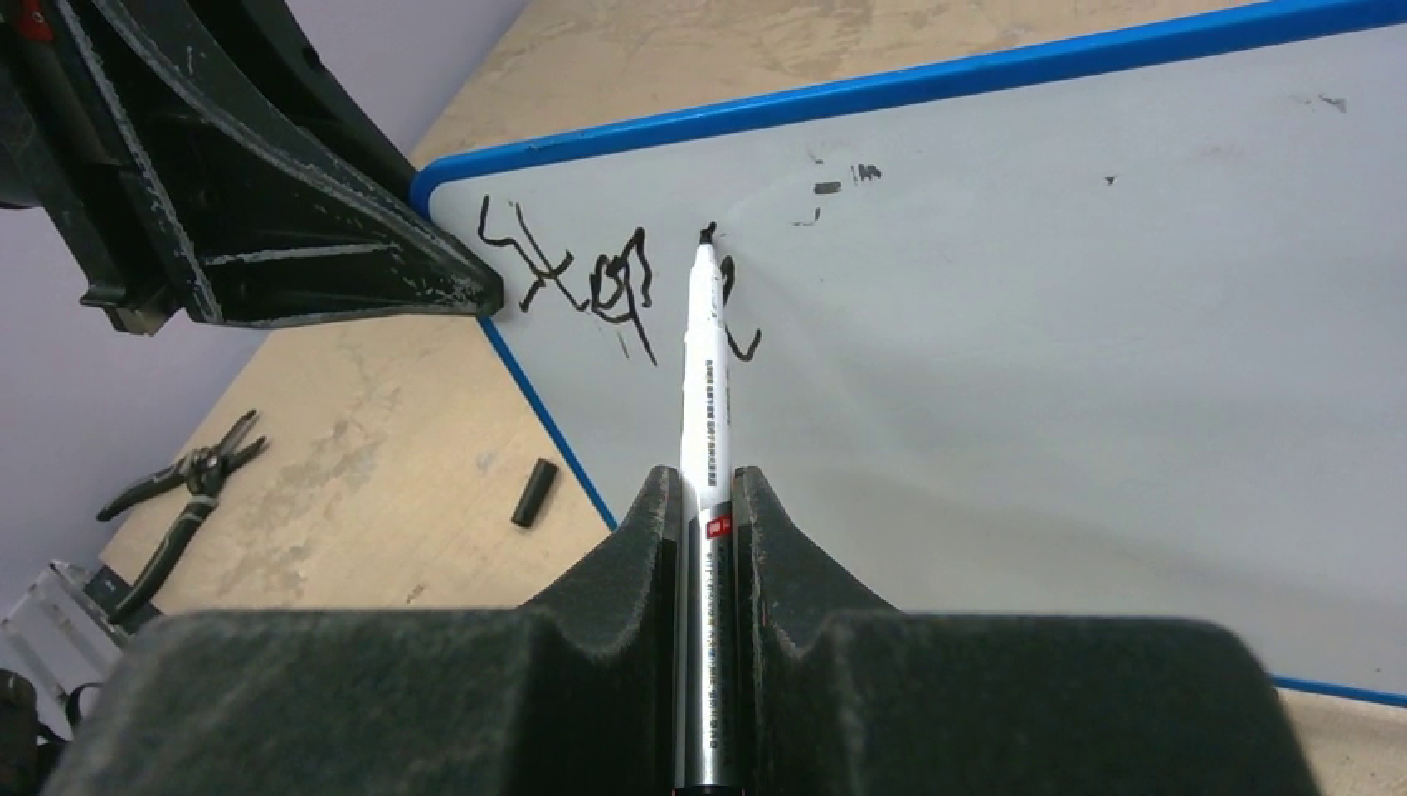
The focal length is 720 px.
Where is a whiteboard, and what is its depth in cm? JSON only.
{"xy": [1062, 239], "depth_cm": 15.5}
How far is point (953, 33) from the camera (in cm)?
48.8
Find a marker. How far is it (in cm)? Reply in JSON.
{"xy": [705, 621], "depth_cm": 10.0}
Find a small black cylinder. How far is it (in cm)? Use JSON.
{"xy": [545, 471], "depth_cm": 41.7}
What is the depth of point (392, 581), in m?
0.431
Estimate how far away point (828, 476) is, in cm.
22.8
